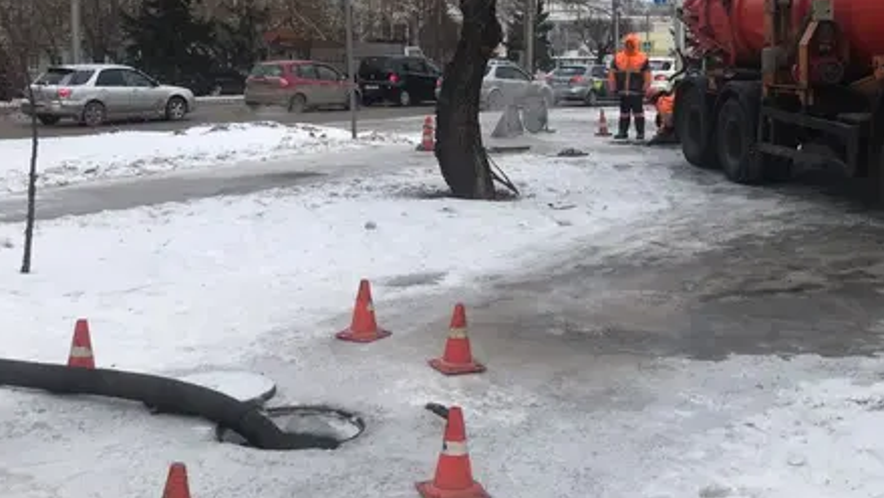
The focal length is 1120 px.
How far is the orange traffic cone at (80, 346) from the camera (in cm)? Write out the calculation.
Endpoints: (85, 318), (81, 367)
Physical size ≈ 27.6 cm
Size in the image = sqrt((85 - 81)^2 + (367 - 318)^2) = 49 px
Distance = focal length * physical size / size in the image = 1120 * 27.6 / 49 = 630.9 cm
